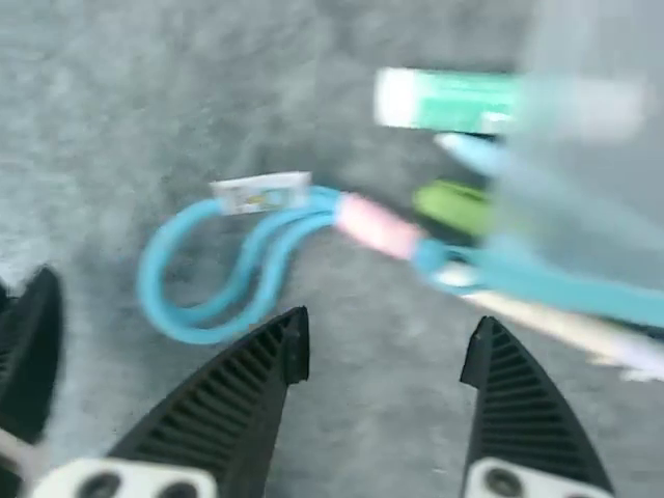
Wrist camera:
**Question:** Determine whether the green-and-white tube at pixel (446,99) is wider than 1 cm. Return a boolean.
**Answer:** true

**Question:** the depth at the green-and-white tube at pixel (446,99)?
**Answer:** 17 cm

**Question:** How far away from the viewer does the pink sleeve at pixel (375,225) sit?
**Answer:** 18 cm

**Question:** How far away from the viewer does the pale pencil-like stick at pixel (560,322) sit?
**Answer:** 17 cm

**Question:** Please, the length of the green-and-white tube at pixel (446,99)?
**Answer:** 5 cm

